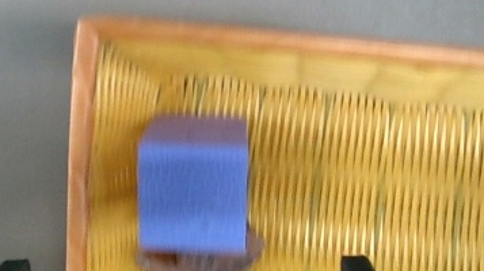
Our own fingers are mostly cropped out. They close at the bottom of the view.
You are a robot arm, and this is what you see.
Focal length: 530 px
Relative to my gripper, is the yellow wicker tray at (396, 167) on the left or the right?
right
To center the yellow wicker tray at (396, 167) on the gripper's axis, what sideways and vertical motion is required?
0.125 m to the right and 0.021 m down
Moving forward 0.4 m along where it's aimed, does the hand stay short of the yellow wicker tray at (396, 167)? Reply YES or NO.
NO
